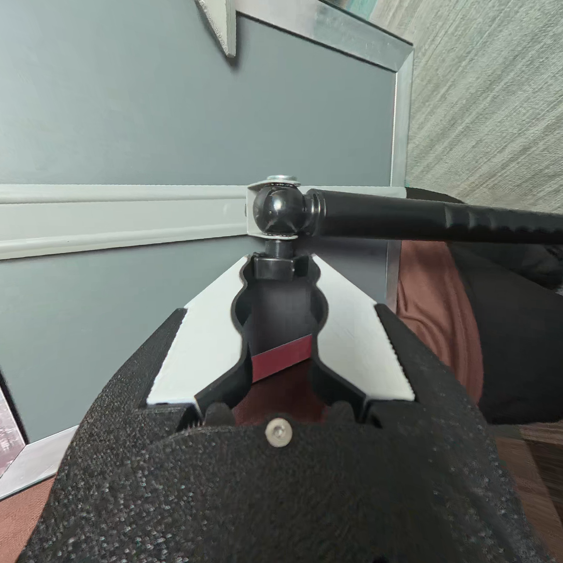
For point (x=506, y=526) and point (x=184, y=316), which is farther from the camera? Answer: point (x=184, y=316)
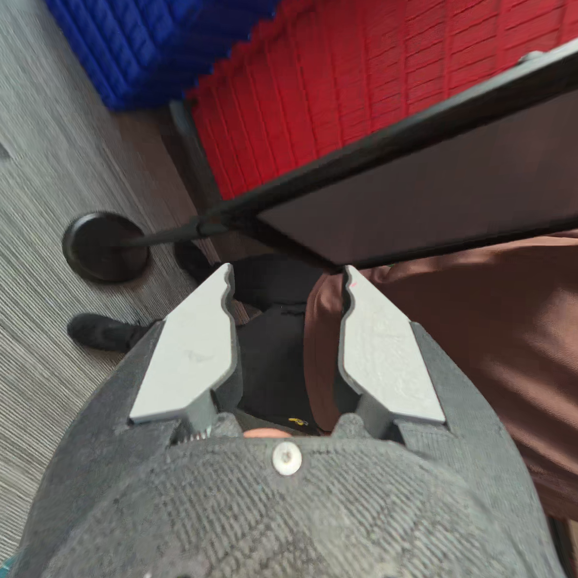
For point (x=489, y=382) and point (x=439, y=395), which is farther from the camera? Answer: point (x=489, y=382)
